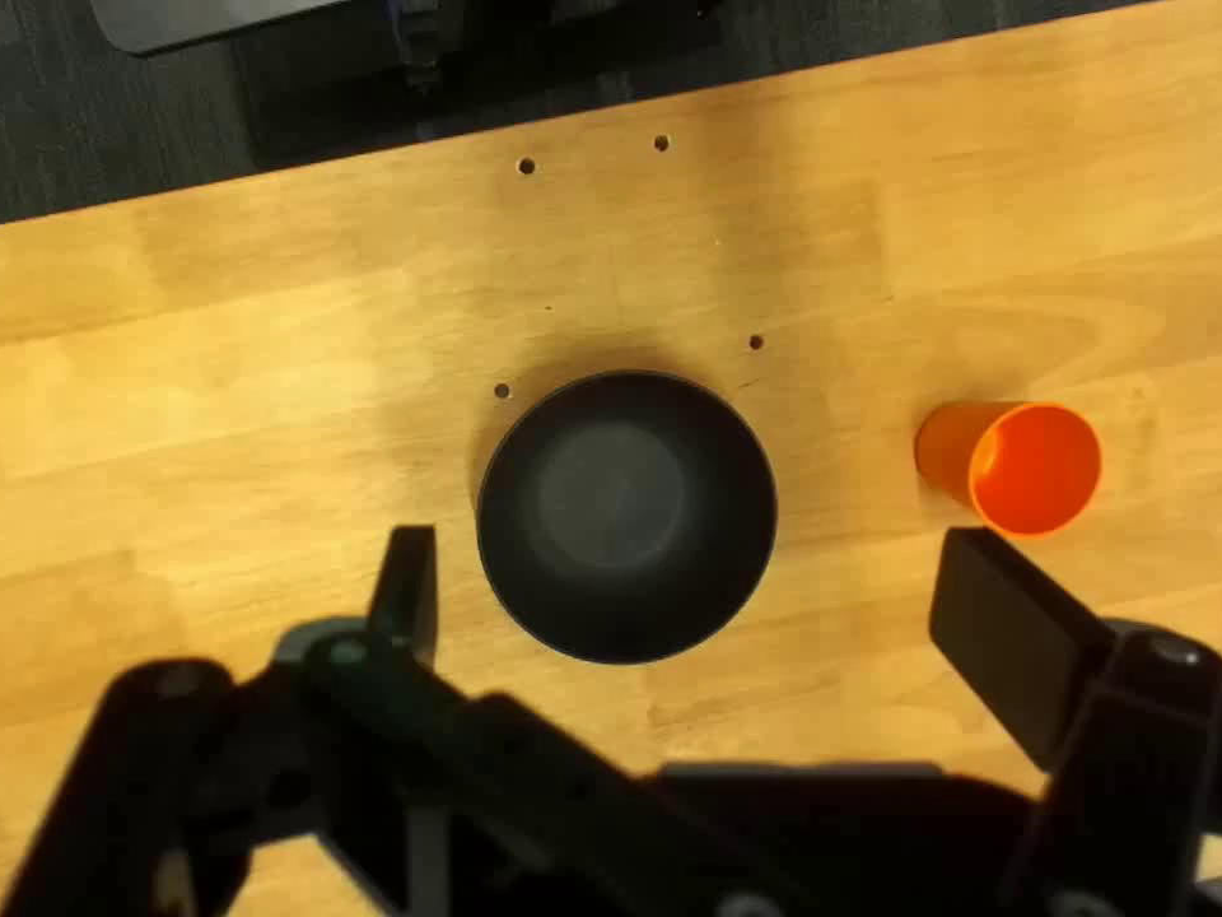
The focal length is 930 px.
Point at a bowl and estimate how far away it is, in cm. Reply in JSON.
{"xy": [626, 518], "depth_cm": 59.1}
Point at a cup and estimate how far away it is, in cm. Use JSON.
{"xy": [1024, 468], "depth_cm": 58.2}
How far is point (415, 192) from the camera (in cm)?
54.7
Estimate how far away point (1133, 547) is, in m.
0.622
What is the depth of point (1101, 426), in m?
0.604
